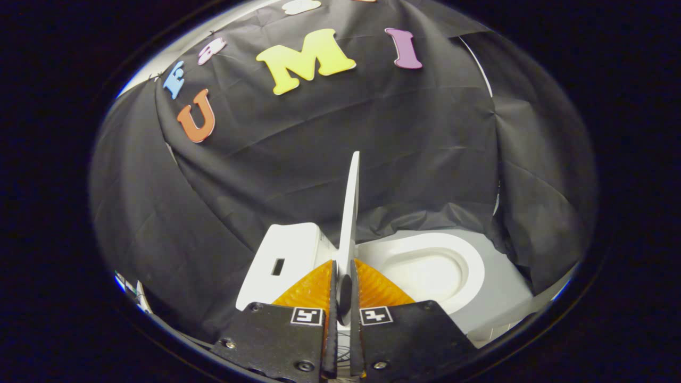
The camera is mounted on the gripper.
Question: Distance of the spot at (278, 248) from the lens? Answer in a sentence.
Answer: The distance from the camera to the spot at (278, 248) is 0.457 m.

Question: I'd like to know the distance between the spot at (204, 239) and the spot at (415, 188). Answer in a sentence.
Answer: Going straight from the spot at (204, 239) to the spot at (415, 188) covers 1.474 m.

Question: What is the Euclidean distance between the spot at (329, 69) and the spot at (473, 216)? Answer in a sentence.
Answer: The actual distance between the spot at (329, 69) and the spot at (473, 216) is close to 1.268 m.

Question: distance camera the spot at (329, 69)
Answer in a sentence.
Answer: The spot at (329, 69) has a depth from the camera of 0.552 m.

Question: From the camera's point of view, is the spot at (236, 199) or the spot at (394, 277) farther away? Answer in a sentence.
Answer: In terms of distance to the camera, between the spot at (394, 277) and the spot at (236, 199) the larger belongs to the spot at (236, 199).

Question: i need the depth for the spot at (415, 188)
Answer in a sentence.
Answer: The spot at (415, 188) lies at roughly 0.984 m from the camera.

Question: Tell me how far it is between the spot at (236, 199) and the spot at (394, 277). Answer in a sentence.
Answer: The real-world distance between the spot at (236, 199) and the spot at (394, 277) is approximately 1.128 m.

Question: Please report the distance between the lens and the spot at (204, 239). Answer in a sentence.
Answer: The spot at (204, 239) lies at roughly 0.839 m from the camera.

